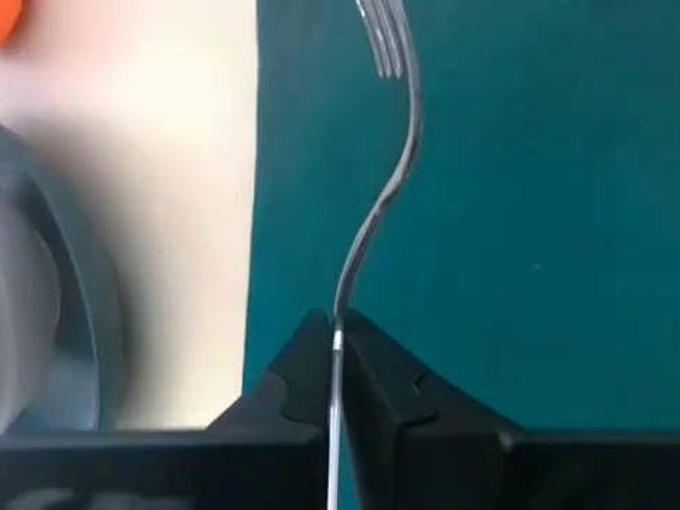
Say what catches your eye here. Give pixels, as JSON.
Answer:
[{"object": "fork", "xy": [391, 186]}]

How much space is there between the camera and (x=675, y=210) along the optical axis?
98 millimetres

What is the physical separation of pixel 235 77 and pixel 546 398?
0.130 metres

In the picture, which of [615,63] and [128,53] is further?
[128,53]

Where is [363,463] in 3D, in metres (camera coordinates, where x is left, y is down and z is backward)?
(-0.004, 0.038, -0.083)

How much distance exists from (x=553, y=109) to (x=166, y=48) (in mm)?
129

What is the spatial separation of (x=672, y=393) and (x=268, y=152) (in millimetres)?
118

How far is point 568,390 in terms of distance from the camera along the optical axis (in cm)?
11.3

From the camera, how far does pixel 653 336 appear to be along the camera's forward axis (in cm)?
10.4

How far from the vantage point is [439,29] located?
4.51 inches

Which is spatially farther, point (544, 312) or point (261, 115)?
point (261, 115)

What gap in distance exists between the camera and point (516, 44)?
0.350 ft

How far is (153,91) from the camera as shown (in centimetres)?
16.4

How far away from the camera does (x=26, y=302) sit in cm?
16.3

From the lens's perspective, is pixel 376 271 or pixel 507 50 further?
pixel 376 271

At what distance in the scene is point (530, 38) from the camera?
0.346ft

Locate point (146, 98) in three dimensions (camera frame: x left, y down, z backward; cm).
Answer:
(7.3, -5.9, -16.7)

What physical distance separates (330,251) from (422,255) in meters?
0.028
